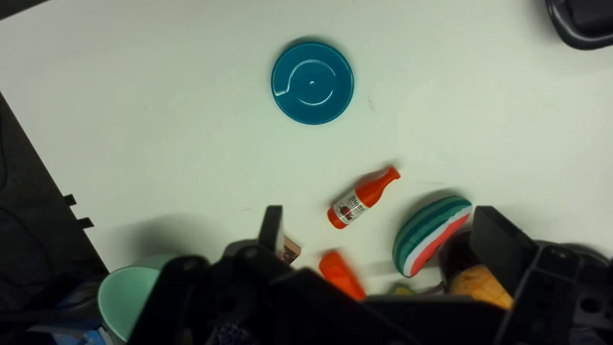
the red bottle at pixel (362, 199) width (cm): 3.4
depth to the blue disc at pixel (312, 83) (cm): 42.8
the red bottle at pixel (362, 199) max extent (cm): 11.0
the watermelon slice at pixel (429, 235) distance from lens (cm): 45.0
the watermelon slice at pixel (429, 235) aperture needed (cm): 5.2
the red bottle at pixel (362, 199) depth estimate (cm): 45.1
